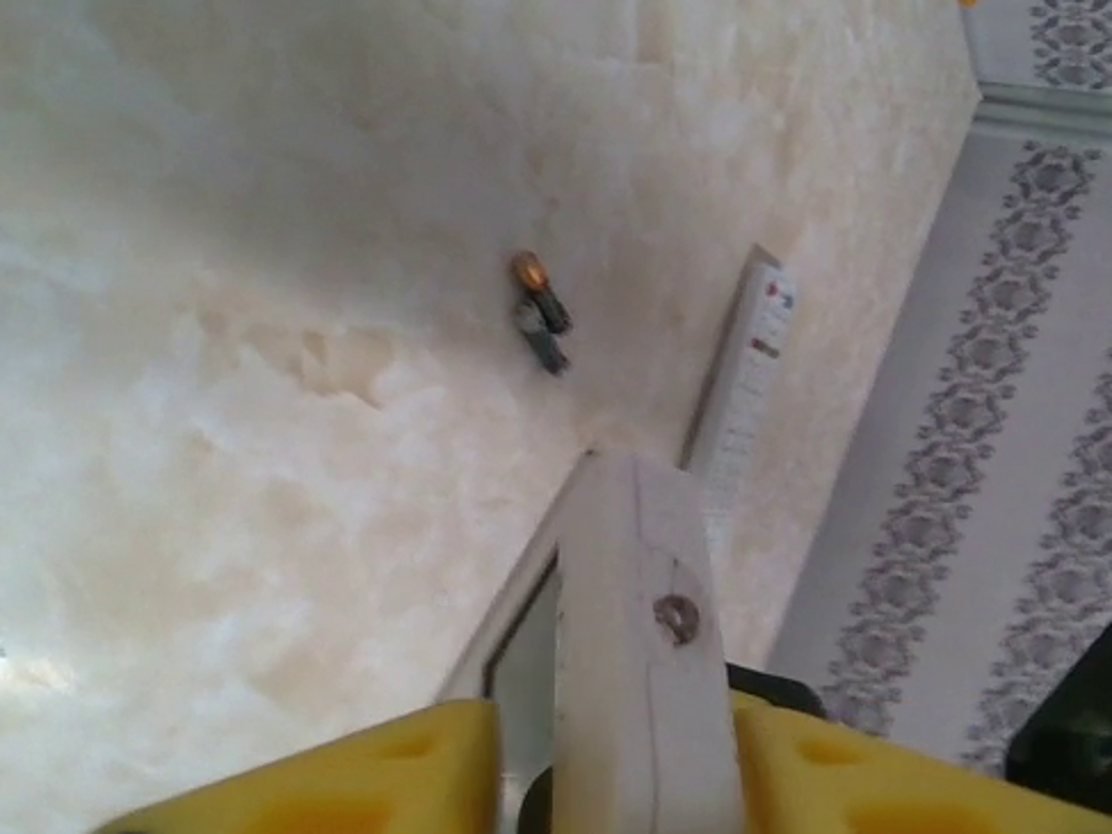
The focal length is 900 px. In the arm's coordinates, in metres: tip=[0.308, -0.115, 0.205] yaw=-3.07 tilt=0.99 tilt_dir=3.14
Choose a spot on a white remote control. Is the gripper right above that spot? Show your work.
White remote control: pixel (731, 412)
Spot straight below the gripper: left of the image
Error right in the image ≈ 0.366 m
Error up in the image ≈ -0.180 m
Image right, in the arm's axes = (cos(yaw), sin(yaw)) = (cos(-3.07), sin(-3.07)) = (-0.997, -0.072)
Image up, in the arm's axes = (-sin(yaw), cos(yaw)) = (0.072, -0.997)
Move = error right * image right + error up * image up = 0.366 * (-0.997, -0.072) + (-0.180) * (0.072, -0.997) = (-0.378, 0.153) m
New position = tip + move = (0.308, -0.115) + (-0.378, 0.153) = (-0.070, 0.038) m
Distance to move = sqrt((-0.378)^2 + 0.153^2) = 0.408 m
Lined up (within 0.02 m)? 0.408 >= 0.02, so no
